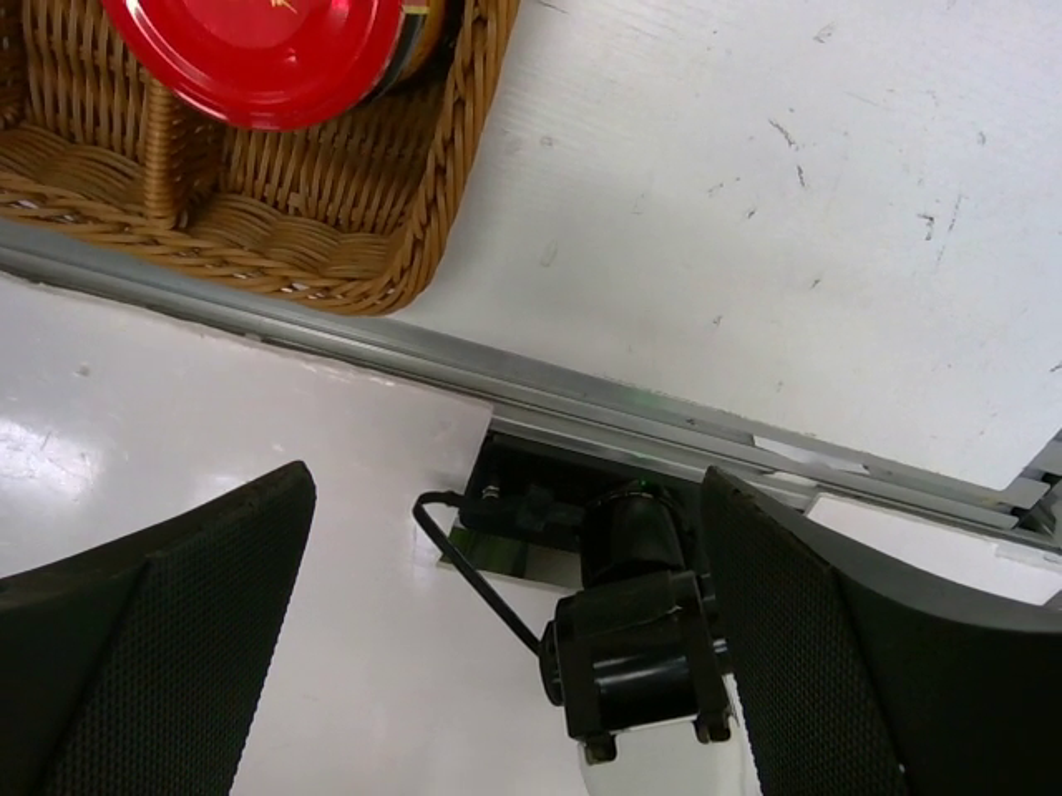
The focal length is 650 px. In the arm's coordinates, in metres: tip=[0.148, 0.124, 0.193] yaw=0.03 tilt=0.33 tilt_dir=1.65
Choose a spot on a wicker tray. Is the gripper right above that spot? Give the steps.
Wicker tray: at (326, 216)
Spot straight below the gripper: (526, 235)
Gap right in the picture ≈ -0.091 m
Gap up in the picture ≈ 0.012 m
Picture right, in the arm's axes = (cos(yaw), sin(yaw)) = (cos(0.03), sin(0.03)) = (1.000, 0.030)
Picture up, in the arm's axes = (-sin(yaw), cos(yaw)) = (-0.030, 1.000)
Move = gap right · picture right + gap up · picture up = -0.091 · (1.000, 0.030) + 0.012 · (-0.030, 1.000) = (-0.091, 0.009) m
Target = tip + move = (0.148, 0.124) + (-0.091, 0.009) = (0.057, 0.133) m
Length of the move = √((-0.091)² + 0.009²) = 0.091 m
Lined up (within 0.02 m)? 0.091 ≥ 0.02, so no
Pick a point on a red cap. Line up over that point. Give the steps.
Red cap: at (271, 65)
Spot straight below the gripper: (526, 235)
Gap right in the picture ≈ -0.051 m
Gap up in the picture ≈ 0.083 m
Picture right, in the arm's axes = (cos(yaw), sin(yaw)) = (cos(0.03), sin(0.03)) = (1.000, 0.030)
Picture up, in the arm's axes = (-sin(yaw), cos(yaw)) = (-0.030, 1.000)
Move = gap right · picture right + gap up · picture up = -0.051 · (1.000, 0.030) + 0.083 · (-0.030, 1.000) = (-0.053, 0.081) m
Target = tip + move = (0.148, 0.124) + (-0.053, 0.081) = (0.095, 0.205) m
Length of the move = √((-0.053)² + 0.081²) = 0.097 m
Lined up already (within 0.02 m)? 0.097 ≥ 0.02, so no
